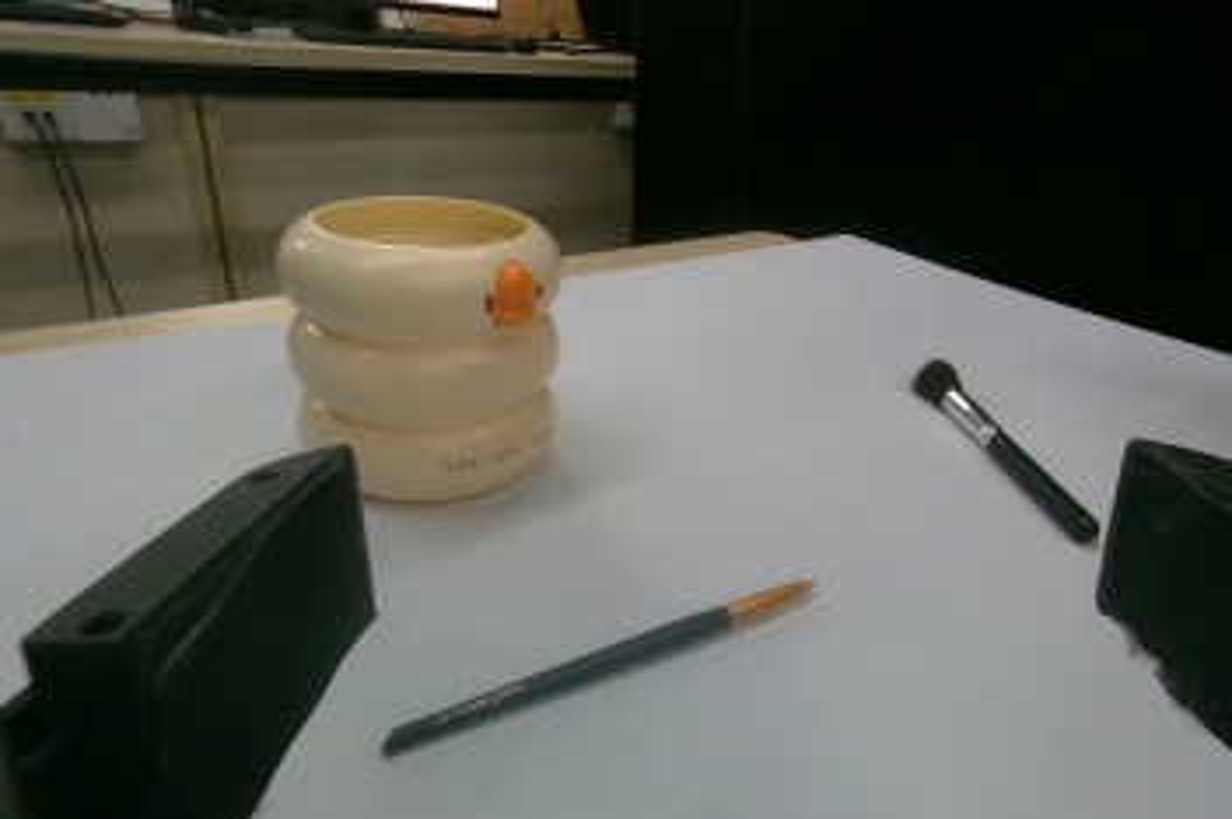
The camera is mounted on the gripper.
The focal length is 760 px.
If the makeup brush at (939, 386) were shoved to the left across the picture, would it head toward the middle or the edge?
the middle
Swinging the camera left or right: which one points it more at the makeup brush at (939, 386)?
right
